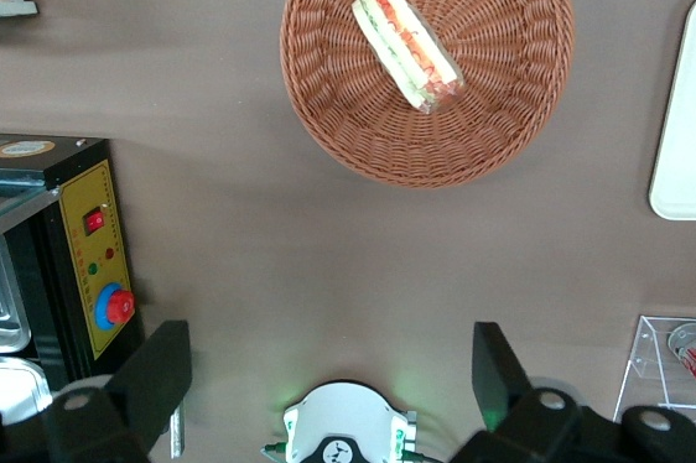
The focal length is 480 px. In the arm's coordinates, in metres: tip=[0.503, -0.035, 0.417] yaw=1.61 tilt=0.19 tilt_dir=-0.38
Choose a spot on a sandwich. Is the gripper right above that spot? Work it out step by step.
Sandwich: pixel (405, 45)
Going straight down, the gripper lands at: (385, 102)
Gap right in the picture ≈ 0.023 m
Gap up in the picture ≈ 0.070 m
Picture right, in the arm's axes = (cos(yaw), sin(yaw)) = (cos(1.61), sin(1.61)) = (-0.039, 0.999)
Picture up, in the arm's axes = (-sin(yaw), cos(yaw)) = (-0.999, -0.039)
Move = gap right × picture right + gap up × picture up = 0.023 × (-0.039, 0.999) + 0.070 × (-0.999, -0.039) = (-0.071, 0.020) m
Target = tip + move = (0.503, -0.035) + (-0.071, 0.020) = (0.432, -0.015) m
Length of the move = √((-0.071)² + 0.020²) = 0.074 m
Lined up (within 0.02 m)? 0.074 ≥ 0.02, so no
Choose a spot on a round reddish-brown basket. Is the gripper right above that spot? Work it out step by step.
Round reddish-brown basket: pixel (332, 108)
Going straight down, the gripper lands at: (385, 102)
Gap right in the picture ≈ -0.059 m
Gap up in the picture ≈ -0.005 m
Picture right, in the arm's axes = (cos(yaw), sin(yaw)) = (cos(1.61), sin(1.61)) = (-0.039, 0.999)
Picture up, in the arm's axes = (-sin(yaw), cos(yaw)) = (-0.999, -0.039)
Move = gap right × picture right + gap up × picture up = -0.059 × (-0.039, 0.999) + (-0.005) × (-0.999, -0.039) = (0.007, -0.059) m
Target = tip + move = (0.503, -0.035) + (0.007, -0.059) = (0.510, -0.094) m
Length of the move = √(0.007² + (-0.059)²) = 0.059 m
Lined up (within 0.02 m)? 0.059 ≥ 0.02, so no
